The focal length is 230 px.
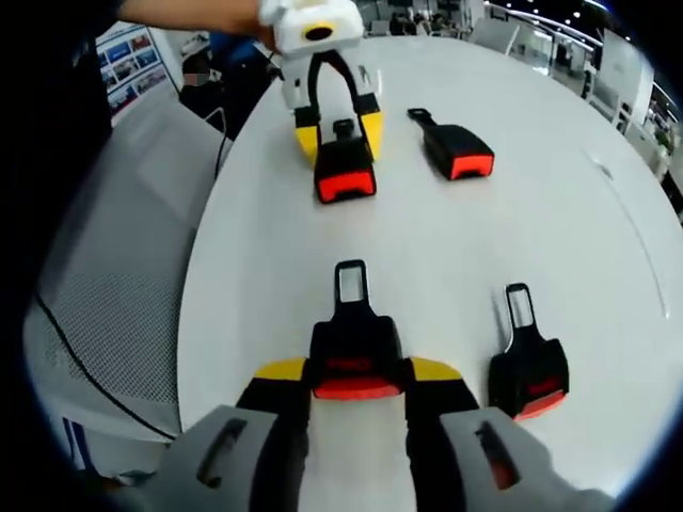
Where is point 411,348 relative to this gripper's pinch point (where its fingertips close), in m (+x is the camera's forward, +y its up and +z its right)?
(0.001, 0.008, 0.033)

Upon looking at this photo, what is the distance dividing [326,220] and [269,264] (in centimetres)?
5.9

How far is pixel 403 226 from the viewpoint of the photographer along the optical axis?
169 millimetres

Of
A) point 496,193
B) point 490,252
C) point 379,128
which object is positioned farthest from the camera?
point 379,128

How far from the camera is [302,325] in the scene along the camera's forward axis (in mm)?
146

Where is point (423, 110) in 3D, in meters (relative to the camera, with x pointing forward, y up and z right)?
(0.246, 0.205, 0.099)

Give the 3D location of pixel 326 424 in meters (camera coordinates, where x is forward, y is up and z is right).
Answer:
(0.112, -0.101, -0.015)

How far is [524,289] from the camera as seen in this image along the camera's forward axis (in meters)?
0.12

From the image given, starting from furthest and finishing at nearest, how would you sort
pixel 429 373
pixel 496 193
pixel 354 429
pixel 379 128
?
pixel 379 128, pixel 496 193, pixel 354 429, pixel 429 373

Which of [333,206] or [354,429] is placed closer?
[354,429]

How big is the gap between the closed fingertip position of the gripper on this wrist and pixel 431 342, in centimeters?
4.7

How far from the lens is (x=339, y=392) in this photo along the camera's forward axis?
4.08 inches

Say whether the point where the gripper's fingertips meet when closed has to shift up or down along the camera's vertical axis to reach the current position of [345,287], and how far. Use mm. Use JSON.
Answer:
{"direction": "up", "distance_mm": 43}

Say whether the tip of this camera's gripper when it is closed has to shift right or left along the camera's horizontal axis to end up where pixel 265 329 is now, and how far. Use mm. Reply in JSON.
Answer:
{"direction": "left", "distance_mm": 66}

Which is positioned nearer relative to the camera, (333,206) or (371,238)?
(371,238)

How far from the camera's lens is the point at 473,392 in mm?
105

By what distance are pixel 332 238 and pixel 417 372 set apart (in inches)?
4.68

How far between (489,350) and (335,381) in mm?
96

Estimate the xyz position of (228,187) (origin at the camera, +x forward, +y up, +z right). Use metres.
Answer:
(0.246, 0.094, -0.156)

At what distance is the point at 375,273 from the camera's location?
0.15 m

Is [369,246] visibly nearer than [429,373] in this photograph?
No

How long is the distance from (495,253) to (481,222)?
1.15 inches

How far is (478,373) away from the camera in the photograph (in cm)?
10.9

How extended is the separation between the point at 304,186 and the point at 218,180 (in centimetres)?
15.4

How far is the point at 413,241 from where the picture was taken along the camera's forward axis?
16.1 cm

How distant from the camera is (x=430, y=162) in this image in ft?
0.65

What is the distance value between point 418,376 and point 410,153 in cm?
20.8
